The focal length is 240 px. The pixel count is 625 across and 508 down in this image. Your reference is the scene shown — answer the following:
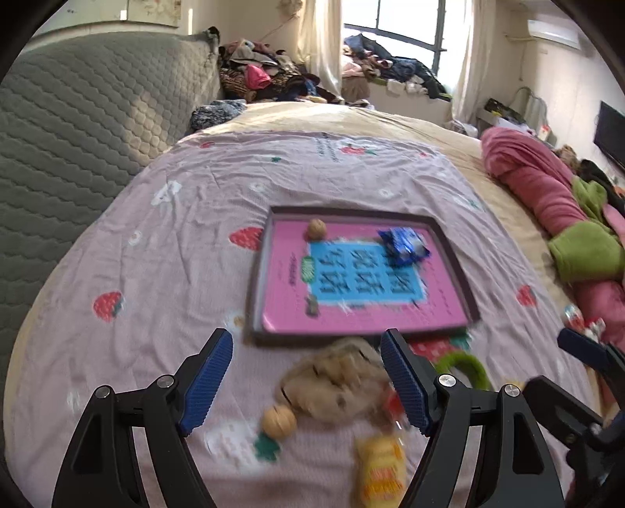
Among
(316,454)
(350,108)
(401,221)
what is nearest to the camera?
(316,454)

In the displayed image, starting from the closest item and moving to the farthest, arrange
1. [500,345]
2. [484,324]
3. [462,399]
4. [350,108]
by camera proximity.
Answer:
[462,399] < [500,345] < [484,324] < [350,108]

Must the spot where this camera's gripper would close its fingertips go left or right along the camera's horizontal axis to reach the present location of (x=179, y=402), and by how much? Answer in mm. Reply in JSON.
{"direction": "left", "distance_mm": 44}

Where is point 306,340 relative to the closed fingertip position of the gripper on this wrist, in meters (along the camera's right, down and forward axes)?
(-0.003, 0.045, 0.130)

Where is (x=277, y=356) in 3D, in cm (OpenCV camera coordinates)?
(-3.6, 10.1, 26.2)

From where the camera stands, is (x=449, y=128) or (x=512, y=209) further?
(x=449, y=128)

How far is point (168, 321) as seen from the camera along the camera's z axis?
270 mm

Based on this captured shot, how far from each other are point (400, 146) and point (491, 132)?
44.3 cm

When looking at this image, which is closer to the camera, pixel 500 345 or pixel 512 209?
pixel 500 345

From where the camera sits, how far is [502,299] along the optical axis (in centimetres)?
31.4

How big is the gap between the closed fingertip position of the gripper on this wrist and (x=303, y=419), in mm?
142

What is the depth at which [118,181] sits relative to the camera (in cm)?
51.7

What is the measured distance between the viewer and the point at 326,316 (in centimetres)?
29.8

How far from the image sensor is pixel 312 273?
34.3 cm

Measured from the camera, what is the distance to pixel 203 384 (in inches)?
3.08

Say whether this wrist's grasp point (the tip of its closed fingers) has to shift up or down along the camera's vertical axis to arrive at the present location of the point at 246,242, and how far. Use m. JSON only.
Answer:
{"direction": "up", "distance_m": 0.076}

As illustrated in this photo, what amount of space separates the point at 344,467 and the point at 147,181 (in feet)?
2.228

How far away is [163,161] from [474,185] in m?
0.964

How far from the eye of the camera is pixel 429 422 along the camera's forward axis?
0.192 ft

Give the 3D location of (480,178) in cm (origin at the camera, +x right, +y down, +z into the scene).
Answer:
(63.0, -32.8, 67.8)

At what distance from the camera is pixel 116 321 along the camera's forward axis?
0.820ft

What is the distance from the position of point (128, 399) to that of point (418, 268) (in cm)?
38.6

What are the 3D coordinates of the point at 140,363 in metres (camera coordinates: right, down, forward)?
(-0.204, 0.115, 0.223)

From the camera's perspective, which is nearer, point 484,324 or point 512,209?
point 484,324

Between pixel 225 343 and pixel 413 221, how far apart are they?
409 millimetres

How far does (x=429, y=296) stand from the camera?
1.059 ft

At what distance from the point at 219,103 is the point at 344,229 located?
1.186 meters
